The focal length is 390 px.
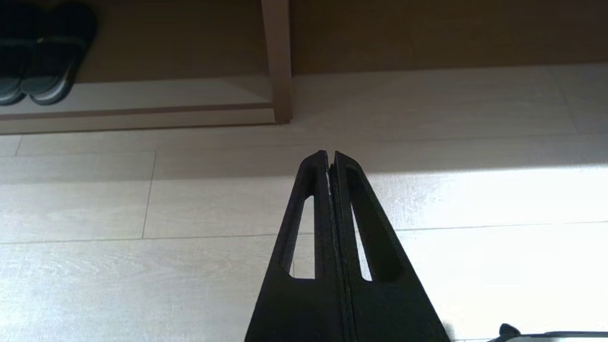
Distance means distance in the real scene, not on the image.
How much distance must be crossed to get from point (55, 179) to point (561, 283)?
39.09 inches

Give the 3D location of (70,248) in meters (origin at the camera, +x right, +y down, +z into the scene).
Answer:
(-0.446, 0.148, 0.715)

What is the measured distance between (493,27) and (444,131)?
342 millimetres

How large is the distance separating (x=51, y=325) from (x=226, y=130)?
1.602 feet

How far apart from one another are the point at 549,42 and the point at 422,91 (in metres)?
0.350

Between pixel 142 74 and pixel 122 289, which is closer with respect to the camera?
pixel 122 289

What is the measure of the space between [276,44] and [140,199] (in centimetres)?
40.7

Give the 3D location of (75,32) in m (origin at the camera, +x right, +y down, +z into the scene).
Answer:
(-0.498, -0.301, 0.827)

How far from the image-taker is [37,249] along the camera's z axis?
71.4cm

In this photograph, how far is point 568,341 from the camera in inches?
15.75

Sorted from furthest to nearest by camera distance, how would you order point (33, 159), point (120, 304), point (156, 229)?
point (33, 159), point (156, 229), point (120, 304)

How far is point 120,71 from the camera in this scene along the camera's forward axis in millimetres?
816

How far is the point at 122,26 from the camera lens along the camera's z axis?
2.884 feet

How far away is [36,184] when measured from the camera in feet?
2.550

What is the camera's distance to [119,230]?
73.1cm

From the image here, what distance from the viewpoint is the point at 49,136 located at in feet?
2.727

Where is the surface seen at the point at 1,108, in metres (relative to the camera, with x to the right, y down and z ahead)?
(-0.623, -0.129, 0.773)

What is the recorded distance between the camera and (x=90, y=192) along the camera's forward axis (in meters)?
0.769

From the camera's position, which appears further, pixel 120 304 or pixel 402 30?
pixel 402 30

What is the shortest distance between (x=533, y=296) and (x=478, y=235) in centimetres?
13.5

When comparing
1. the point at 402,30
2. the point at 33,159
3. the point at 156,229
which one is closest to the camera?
the point at 156,229

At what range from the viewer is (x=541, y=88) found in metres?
0.872

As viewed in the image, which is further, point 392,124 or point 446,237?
point 392,124
